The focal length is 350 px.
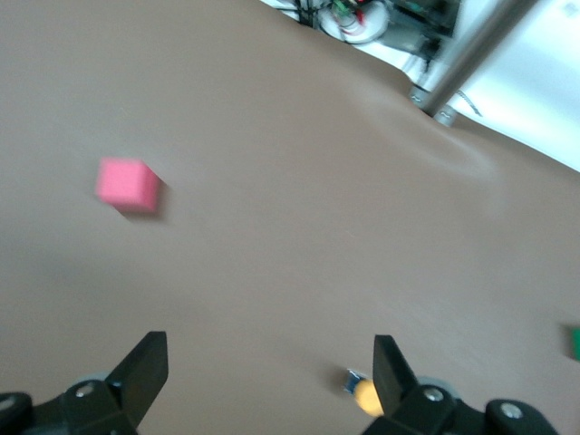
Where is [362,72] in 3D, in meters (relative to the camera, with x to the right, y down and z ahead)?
(0.124, -0.265, 0.621)

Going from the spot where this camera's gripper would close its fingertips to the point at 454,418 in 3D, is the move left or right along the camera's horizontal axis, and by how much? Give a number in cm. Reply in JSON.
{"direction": "right", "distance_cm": 5.6}

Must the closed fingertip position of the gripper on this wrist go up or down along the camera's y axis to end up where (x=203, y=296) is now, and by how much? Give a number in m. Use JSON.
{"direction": "down", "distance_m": 0.052}

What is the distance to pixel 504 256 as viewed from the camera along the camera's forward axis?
56.2 cm

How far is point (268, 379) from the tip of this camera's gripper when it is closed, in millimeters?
388

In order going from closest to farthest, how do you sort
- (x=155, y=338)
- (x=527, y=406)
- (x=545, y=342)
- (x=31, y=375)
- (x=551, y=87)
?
1. (x=527, y=406)
2. (x=155, y=338)
3. (x=31, y=375)
4. (x=545, y=342)
5. (x=551, y=87)

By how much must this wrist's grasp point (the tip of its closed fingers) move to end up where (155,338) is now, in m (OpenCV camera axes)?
(-0.045, -0.015, -0.024)

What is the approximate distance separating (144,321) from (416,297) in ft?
1.363

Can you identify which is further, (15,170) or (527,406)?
(15,170)

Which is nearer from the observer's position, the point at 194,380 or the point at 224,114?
the point at 194,380

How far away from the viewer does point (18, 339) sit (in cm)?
51.1

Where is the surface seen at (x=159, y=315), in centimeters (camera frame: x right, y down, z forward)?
(-20.1, 14.2, 52.5)

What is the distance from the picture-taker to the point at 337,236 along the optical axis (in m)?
0.560

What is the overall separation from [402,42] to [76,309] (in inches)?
26.75

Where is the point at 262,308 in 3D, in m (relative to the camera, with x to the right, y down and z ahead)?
(-0.046, 0.132, 0.533)

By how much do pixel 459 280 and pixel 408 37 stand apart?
0.413m

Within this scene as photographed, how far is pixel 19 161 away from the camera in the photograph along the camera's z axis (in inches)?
22.29

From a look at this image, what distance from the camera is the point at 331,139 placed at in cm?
59.4

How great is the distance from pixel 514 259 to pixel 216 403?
512 mm

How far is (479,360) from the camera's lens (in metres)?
0.529

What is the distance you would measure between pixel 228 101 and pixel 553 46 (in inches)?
23.71

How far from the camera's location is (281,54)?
0.623 meters

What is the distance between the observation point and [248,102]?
602 millimetres

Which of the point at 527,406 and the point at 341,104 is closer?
the point at 527,406

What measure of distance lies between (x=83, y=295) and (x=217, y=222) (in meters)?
0.227

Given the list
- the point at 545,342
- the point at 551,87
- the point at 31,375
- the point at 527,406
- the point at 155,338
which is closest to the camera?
the point at 527,406

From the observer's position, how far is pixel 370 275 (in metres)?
0.549
